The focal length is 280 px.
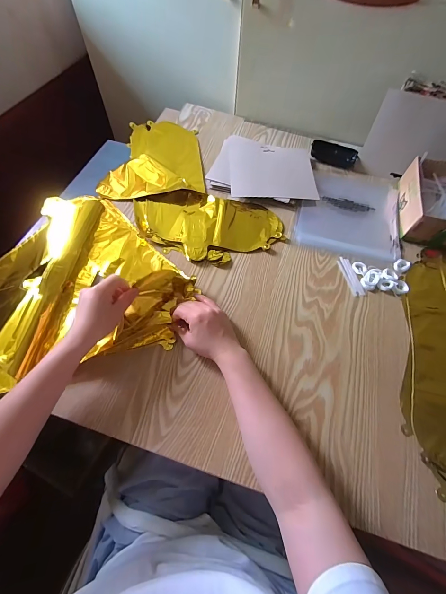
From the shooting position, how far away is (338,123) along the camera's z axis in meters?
0.779

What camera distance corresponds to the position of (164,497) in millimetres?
471

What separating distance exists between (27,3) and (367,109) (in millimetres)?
981

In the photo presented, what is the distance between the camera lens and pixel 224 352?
41.4 centimetres

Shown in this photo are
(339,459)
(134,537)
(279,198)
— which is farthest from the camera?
(279,198)

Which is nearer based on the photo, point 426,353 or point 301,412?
point 301,412

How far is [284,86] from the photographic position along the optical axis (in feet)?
2.605

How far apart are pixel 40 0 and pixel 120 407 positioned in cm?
114.5

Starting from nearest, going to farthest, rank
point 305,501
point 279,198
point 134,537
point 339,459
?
point 305,501
point 339,459
point 134,537
point 279,198

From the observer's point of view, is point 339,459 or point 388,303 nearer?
point 339,459

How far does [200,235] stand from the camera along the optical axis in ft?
1.846

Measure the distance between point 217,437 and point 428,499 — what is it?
0.972 ft

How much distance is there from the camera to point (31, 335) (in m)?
0.442

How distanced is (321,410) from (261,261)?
0.921 ft

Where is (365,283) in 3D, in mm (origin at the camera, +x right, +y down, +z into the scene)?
(268, -24, 534)

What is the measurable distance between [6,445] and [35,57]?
1.141 m

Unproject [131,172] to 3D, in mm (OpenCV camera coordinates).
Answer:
(-206, -282, 642)

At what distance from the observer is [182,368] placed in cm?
44.8

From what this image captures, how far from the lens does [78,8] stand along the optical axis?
2.525 feet

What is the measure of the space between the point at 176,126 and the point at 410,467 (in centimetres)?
84.9

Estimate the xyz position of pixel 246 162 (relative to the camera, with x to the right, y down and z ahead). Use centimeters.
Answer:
(5.5, -31.2, 65.8)

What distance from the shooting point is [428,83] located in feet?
1.984

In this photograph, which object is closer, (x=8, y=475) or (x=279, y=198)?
(x=8, y=475)
